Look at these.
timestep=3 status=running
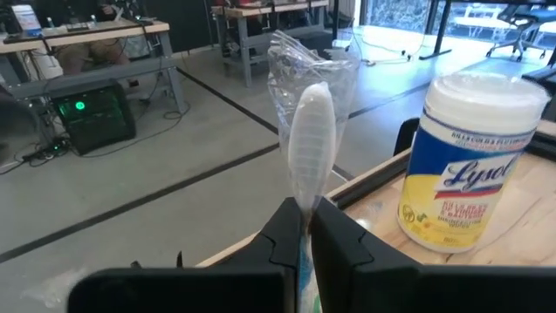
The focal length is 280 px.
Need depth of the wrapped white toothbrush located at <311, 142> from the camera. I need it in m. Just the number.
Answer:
0.08
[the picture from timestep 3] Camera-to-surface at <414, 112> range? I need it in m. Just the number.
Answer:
2.77
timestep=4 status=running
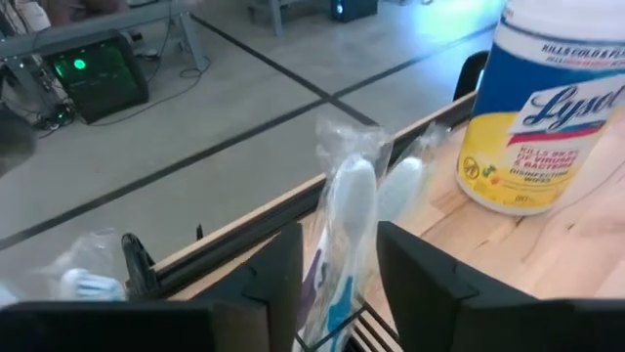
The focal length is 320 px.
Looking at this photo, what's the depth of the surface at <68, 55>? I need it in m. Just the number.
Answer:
2.09
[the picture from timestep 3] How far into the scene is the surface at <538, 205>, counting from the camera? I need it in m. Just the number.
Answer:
0.43
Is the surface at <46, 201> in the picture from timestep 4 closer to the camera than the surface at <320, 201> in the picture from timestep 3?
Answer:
no
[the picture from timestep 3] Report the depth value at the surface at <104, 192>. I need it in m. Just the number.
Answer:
1.93
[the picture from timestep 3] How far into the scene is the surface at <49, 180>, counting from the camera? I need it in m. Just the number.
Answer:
2.08
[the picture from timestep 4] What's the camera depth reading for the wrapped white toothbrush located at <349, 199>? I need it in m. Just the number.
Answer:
0.14
